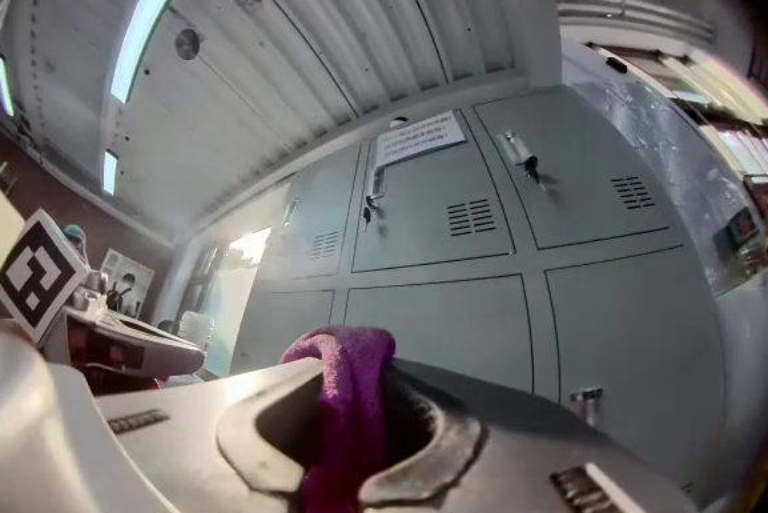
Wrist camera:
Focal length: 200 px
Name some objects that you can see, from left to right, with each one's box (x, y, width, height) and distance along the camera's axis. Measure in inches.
1. gray metal locker: [230, 290, 103, 84], 15.9 in
2. gray metal locker: [258, 144, 101, 137], 18.4 in
3. gray metal locker: [346, 276, 186, 114], 8.5 in
4. gray metal locker: [353, 112, 161, 160], 12.8 in
5. white paper sign: [375, 112, 91, 56], 16.5 in

